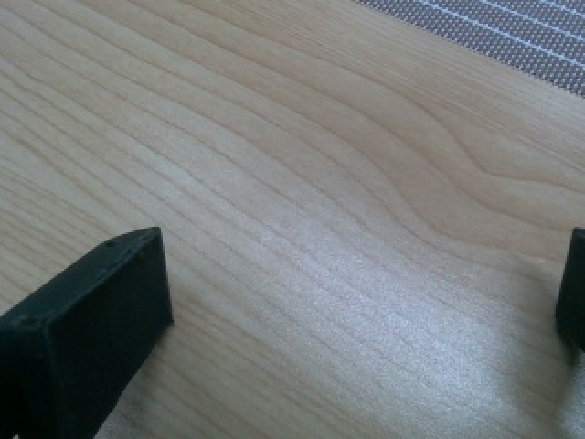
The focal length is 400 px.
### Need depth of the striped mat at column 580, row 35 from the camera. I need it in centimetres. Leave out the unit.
13.1

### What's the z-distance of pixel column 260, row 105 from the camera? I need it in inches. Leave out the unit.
5.0

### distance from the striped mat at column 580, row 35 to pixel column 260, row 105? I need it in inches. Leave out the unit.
4.5

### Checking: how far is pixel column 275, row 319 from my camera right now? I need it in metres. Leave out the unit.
0.096

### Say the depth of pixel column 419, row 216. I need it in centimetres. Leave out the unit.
10.5

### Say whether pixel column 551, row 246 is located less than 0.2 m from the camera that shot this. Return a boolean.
True

